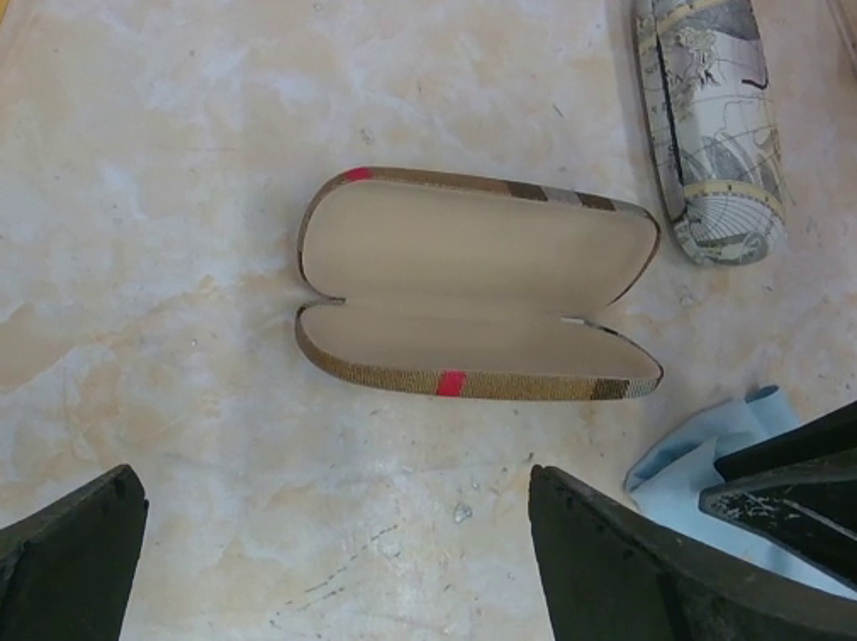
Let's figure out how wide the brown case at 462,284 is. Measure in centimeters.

8.4

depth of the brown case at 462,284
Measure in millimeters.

301

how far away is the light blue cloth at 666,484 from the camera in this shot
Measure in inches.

12.4

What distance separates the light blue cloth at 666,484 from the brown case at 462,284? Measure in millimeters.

137

